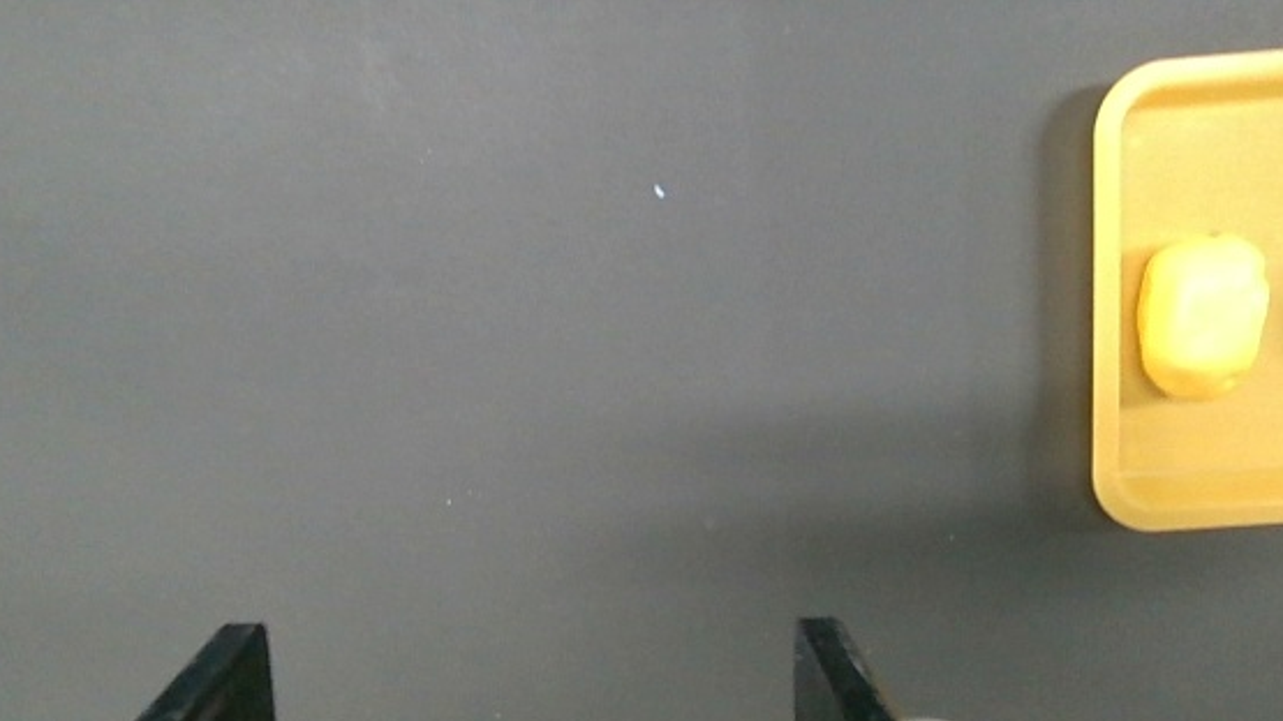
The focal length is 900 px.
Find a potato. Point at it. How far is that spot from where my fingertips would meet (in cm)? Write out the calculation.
Where the fingertips would meet: pixel (535, 679), depth ≈ 16.4 cm
Potato: pixel (1198, 313), depth ≈ 47.7 cm
Forward = object depth - fingertip depth = 47.7 - 16.4 = 31.3 cm
Right of the fingertips ≈ 33.6 cm
Down from the fingertips ≈ -7.7 cm
Straight-line distance = √(forward² + right² + down²) = √(31.3² + 33.6² + (-7.7)²) = 46.6 cm
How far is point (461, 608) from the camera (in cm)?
56.5
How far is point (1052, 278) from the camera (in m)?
0.52
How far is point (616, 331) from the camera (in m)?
0.54
